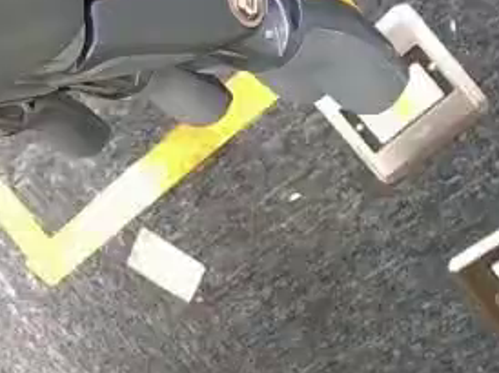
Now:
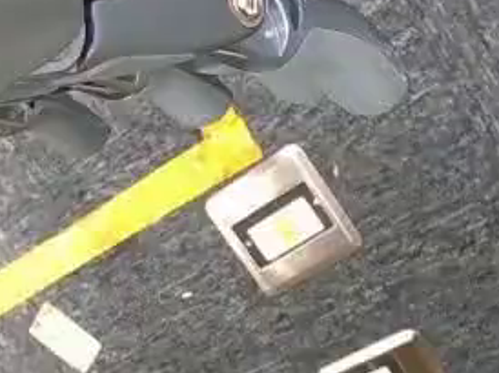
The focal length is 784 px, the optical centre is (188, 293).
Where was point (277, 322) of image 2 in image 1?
[397, 213]
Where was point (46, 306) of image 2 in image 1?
[143, 233]
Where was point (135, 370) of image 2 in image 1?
[244, 290]
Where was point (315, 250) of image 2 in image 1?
[436, 122]
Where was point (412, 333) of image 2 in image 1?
out of view
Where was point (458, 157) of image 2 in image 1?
out of view
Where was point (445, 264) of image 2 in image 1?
out of view
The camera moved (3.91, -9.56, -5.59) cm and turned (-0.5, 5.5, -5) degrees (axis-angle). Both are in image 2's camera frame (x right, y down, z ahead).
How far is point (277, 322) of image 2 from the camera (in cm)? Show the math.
Same point in image 1: (397, 213)
Lens distortion: small
With the camera's turn undone = (397, 213) rotated by (0.5, -5.5, 5) degrees = (325, 223)
Shift in y = 223 - 322 = -99 px
Pixels from centre = 223 - 293 = -70 px
Depth = (focal length * move down - pixels from centre * move ahead) / shift = (784 * (-9.56) - (-70) * (-5.59)) / (-99) = (-7495.04 - 391.3) / (-99) = -7886.34 / (-99) = 79.7 cm
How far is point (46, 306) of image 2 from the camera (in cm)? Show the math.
Same point in image 1: (143, 233)
Lens distortion: small
With the camera's turn undone = (143, 233) rotated by (0.5, -5.5, 5) degrees = (73, 218)
Shift in y = 218 - 306 = -88 px
Pixels from centre = 218 - 293 = -75 px
Depth = (focal length * move down - pixels from centre * move ahead) / shift = (784 * (-9.56) - (-75) * (-5.59)) / (-88) = (-7495.04 - 419.25) / (-88) = -7914.29 / (-88) = 89.9 cm
